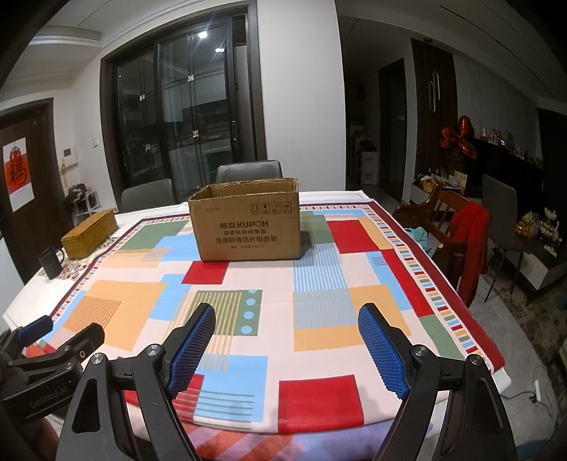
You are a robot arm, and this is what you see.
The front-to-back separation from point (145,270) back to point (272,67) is 27.7 in.
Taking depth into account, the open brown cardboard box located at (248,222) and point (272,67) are 55.9 in apart.
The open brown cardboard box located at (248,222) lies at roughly 17.2 in from the camera.
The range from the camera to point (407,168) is 95.4 in.
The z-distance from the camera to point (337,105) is 52.1 in.
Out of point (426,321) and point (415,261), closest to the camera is point (426,321).
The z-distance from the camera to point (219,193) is 21.8 in.
